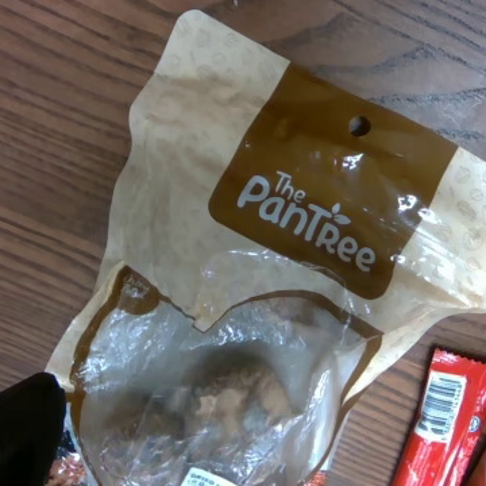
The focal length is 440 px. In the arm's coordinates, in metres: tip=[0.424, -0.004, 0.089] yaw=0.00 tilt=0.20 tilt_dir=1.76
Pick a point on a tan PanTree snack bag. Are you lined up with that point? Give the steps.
Tan PanTree snack bag: at (317, 230)
Where the gripper would land: (291, 289)
Offset right in the image ≈ 0.008 m
Offset up in the image ≈ 0.022 m
Image right, in the arm's axes = (cos(yaw), sin(yaw)) = (cos(0.00), sin(0.00)) = (1.000, 0.000)
Image up, in the arm's axes = (-sin(yaw), cos(yaw)) = (0.000, 1.000)
Move = offset right × image right + offset up × image up = 0.008 × (1.000, 0.000) + 0.022 × (0.000, 1.000) = (0.008, 0.022) m
New position = tip + move = (0.424, -0.004) + (0.008, 0.022) = (0.432, 0.018) m
Length of the move = √(0.008² + 0.022²) = 0.023 m
Lined up (within 0.02 m)? 0.023 ≥ 0.02, so no
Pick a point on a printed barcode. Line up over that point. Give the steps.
Printed barcode: at (446, 386)
Where the gripper would land: (291, 289)
Offset right in the image ≈ 0.066 m
Offset up in the image ≈ -0.051 m
Image right, in the arm's axes = (cos(yaw), sin(yaw)) = (cos(0.00), sin(0.00)) = (1.000, 0.000)
Image up, in the arm's axes = (-sin(yaw), cos(yaw)) = (0.000, 1.000)
Move = offset right × image right + offset up × image up = 0.066 × (1.000, 0.000) + (-0.051) × (0.000, 1.000) = (0.066, -0.051) m
New position = tip + move = (0.424, -0.004) + (0.066, -0.051) = (0.490, -0.055) m
Length of the move = √(0.066² + (-0.051)²) = 0.083 m
Lined up already (within 0.02 m)? 0.083 ≥ 0.02, so no
